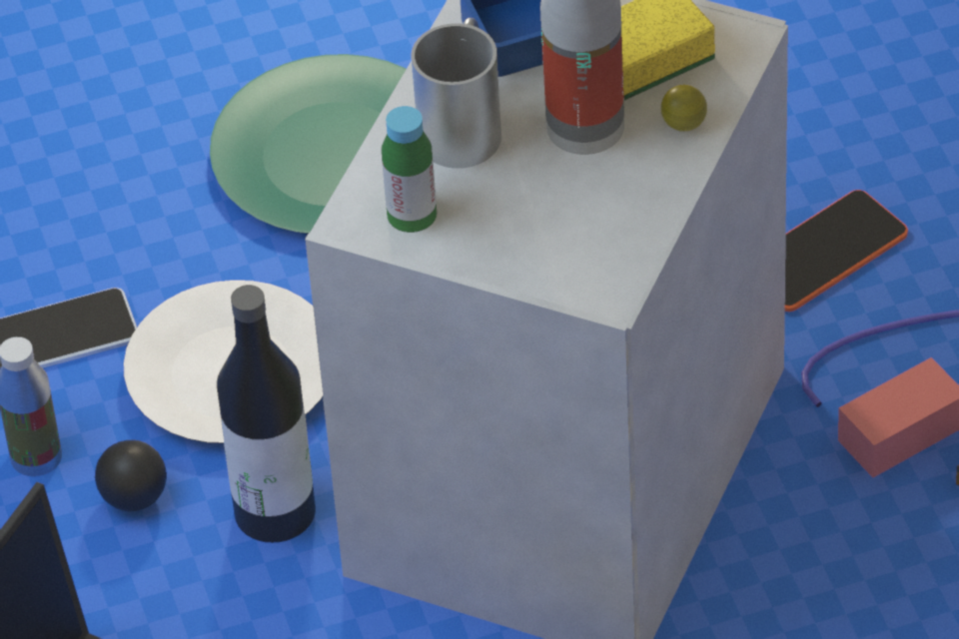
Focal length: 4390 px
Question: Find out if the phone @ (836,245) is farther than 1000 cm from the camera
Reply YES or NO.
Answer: NO.

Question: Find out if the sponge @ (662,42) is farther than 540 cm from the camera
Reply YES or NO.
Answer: NO.

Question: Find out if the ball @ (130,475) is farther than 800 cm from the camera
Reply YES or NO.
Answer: NO.

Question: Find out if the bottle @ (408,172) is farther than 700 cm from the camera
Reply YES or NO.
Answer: NO.

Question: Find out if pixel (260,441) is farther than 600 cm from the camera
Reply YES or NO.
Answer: NO.

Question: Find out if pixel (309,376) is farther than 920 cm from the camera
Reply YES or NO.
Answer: NO.

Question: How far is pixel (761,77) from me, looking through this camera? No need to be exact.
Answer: About 378 cm.

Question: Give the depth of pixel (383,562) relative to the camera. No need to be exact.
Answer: About 398 cm.

